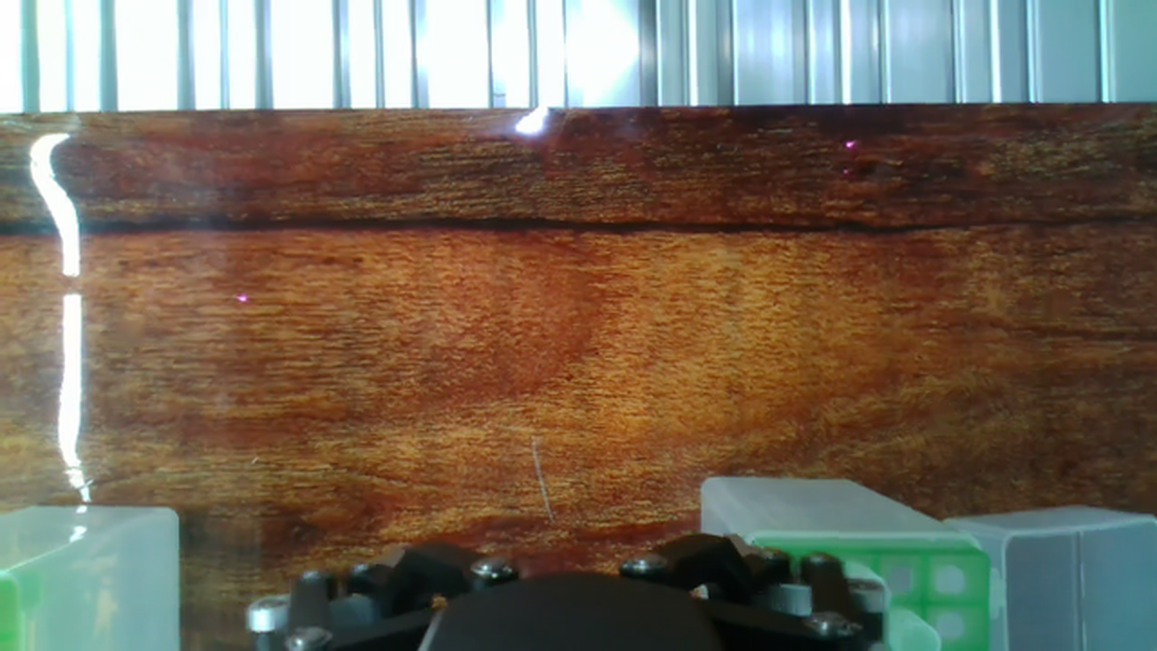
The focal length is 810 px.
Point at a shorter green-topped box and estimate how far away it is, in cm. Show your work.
Location: (801, 516)
Endpoints: (704, 486), (987, 619)
Size in pixels = sqrt((987 - 704)**2 + (619 - 486)**2) = 313 px
True size ~ 14.1 cm
Depth = focal length * true size / size in pixels = 810 * 14.1 / 313 = 36.5 cm
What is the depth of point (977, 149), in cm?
42.9
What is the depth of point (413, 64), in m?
0.425
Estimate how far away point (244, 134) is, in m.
0.422
